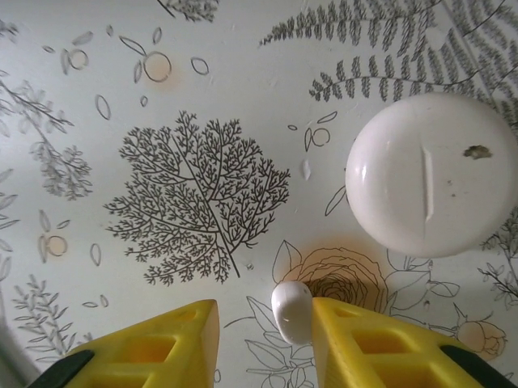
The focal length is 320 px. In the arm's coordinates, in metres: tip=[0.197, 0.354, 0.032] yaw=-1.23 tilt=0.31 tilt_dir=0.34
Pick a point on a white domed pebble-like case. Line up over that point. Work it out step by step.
White domed pebble-like case: at (429, 173)
Spot straight below the gripper: (264, 285)
Error right in the picture ≈ 0.044 m
Error up in the picture ≈ 0.042 m
Picture right, in the arm's axes = (cos(yaw), sin(yaw)) = (cos(-1.23), sin(-1.23)) = (0.334, -0.942)
Picture up, in the arm's axes = (-sin(yaw), cos(yaw)) = (0.942, 0.334)
Move = error right × picture right + error up × picture up = 0.044 × (0.334, -0.942) + 0.042 × (0.942, 0.334) = (0.054, -0.027) m
New position = tip + move = (0.197, 0.354) + (0.054, -0.027) = (0.251, 0.327) m
Length of the move = √(0.054² + (-0.027)²) = 0.060 m
Already lined up (within 0.02 m)? 0.060 ≥ 0.02, so no
